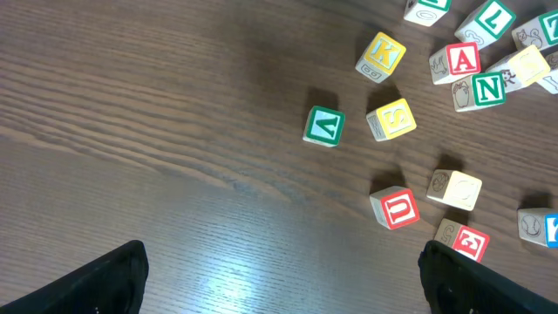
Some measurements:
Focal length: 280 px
need width of the yellow block at pixel x=384, y=53
A: 13.3 cm
B: 6.4 cm
C: 3.0 cm
C
